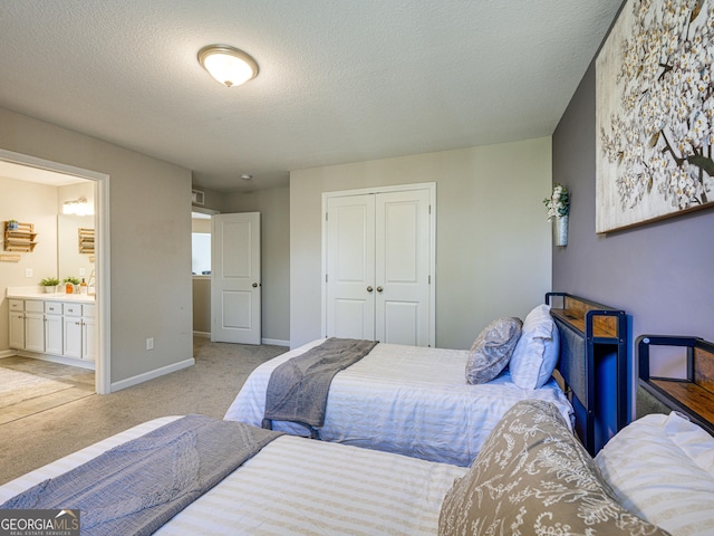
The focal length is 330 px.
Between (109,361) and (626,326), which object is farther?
(109,361)

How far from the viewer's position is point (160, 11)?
1.61 metres

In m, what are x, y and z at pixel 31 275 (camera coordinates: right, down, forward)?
(-4.77, 0.11, 4.81)

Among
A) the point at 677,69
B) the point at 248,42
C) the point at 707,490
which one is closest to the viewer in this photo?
the point at 707,490

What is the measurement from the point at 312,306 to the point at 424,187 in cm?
202

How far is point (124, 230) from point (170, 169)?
994mm

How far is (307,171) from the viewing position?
14.1 feet

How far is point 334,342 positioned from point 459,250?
1.68 m

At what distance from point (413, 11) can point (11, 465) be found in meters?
3.58

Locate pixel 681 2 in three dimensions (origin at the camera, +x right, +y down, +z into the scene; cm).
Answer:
(102, -83, 103)

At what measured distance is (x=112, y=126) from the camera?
2932 mm

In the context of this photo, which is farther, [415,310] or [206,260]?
[206,260]

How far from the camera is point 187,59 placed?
1.97 meters

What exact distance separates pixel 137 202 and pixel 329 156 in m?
2.18

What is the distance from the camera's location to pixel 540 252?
3.24 meters

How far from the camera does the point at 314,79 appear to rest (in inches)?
87.4

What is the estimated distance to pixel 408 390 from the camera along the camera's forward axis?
6.10 feet

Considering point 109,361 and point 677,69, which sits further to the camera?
point 109,361

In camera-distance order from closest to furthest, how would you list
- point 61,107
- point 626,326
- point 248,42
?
point 626,326
point 248,42
point 61,107

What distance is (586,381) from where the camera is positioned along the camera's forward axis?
1.44 meters

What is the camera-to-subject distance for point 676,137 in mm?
1051

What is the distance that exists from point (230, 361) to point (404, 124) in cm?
367

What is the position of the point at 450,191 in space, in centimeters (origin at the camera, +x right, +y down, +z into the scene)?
(102, -83, 358)
